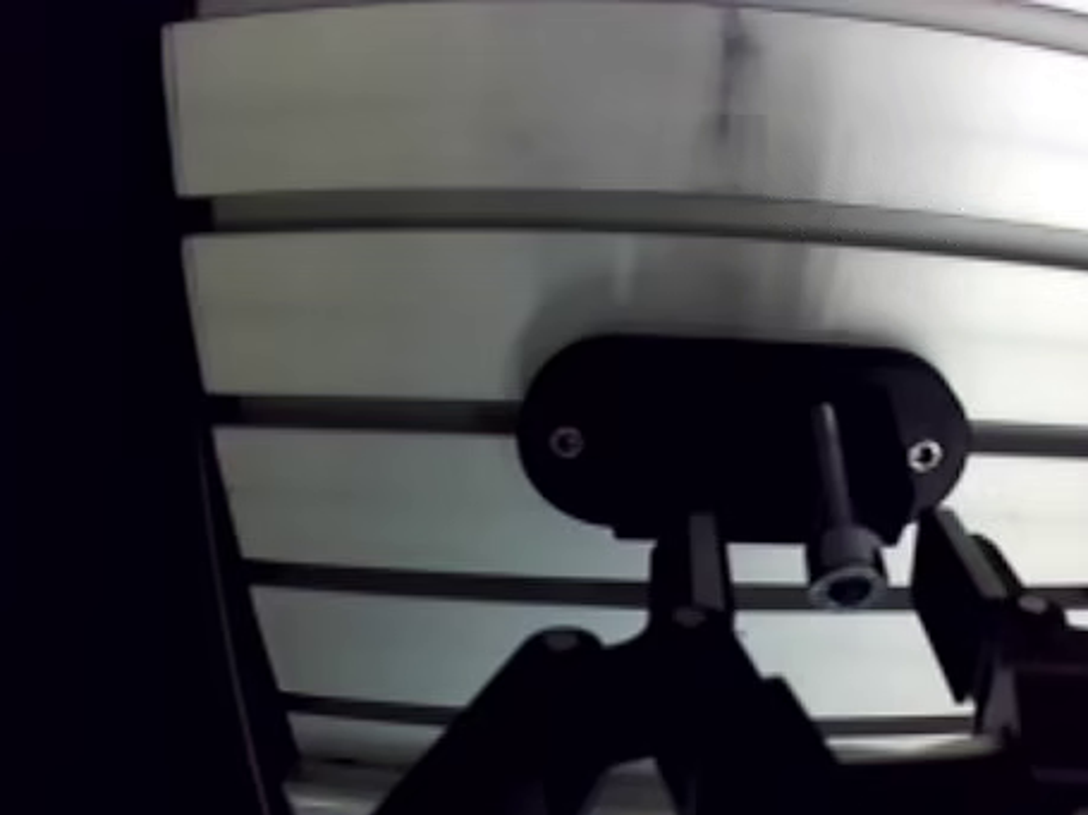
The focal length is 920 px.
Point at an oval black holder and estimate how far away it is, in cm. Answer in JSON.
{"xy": [634, 431], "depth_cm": 20.1}
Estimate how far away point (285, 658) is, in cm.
24.9
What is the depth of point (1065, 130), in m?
0.179
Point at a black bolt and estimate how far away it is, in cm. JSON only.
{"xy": [842, 515], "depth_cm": 17.6}
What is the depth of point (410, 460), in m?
0.218
